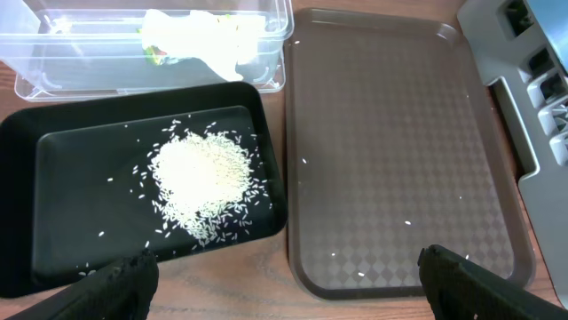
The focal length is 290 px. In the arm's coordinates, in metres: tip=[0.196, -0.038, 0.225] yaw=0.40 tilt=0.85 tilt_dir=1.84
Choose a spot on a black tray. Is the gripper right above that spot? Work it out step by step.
Black tray: at (74, 145)
Spot straight below the gripper: (251, 271)
Gap right in the image ≈ -0.213 m
Gap up in the image ≈ 0.133 m
Image right, in the arm's axes = (cos(yaw), sin(yaw)) = (cos(0.40), sin(0.40)) = (0.921, 0.389)
Image up, in the arm's axes = (-sin(yaw), cos(yaw)) = (-0.389, 0.921)
Move = gap right × image right + gap up × image up = -0.213 × (0.921, 0.389) + 0.133 × (-0.389, 0.921) = (-0.248, 0.040) m
Target = tip + move = (0.196, -0.038) + (-0.248, 0.040) = (-0.052, 0.002) m
Length of the move = √((-0.248)² + 0.040²) = 0.251 m
Lined up (within 0.02 m)? 0.251 ≥ 0.02, so no
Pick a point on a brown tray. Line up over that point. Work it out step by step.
Brown tray: at (401, 187)
Spot straight below the gripper: (251, 271)
Gap right in the image ≈ 0.185 m
Gap up in the image ≈ 0.104 m
Image right, in the arm's axes = (cos(yaw), sin(yaw)) = (cos(0.40), sin(0.40)) = (0.921, 0.389)
Image up, in the arm's axes = (-sin(yaw), cos(yaw)) = (-0.389, 0.921)
Move = gap right × image right + gap up × image up = 0.185 × (0.921, 0.389) + 0.104 × (-0.389, 0.921) = (0.130, 0.168) m
Target = tip + move = (0.196, -0.038) + (0.130, 0.168) = (0.326, 0.130) m
Length of the move = √(0.130² + 0.168²) = 0.212 m
Lined up to begin with (within 0.02 m)? 0.212 ≥ 0.02, so no
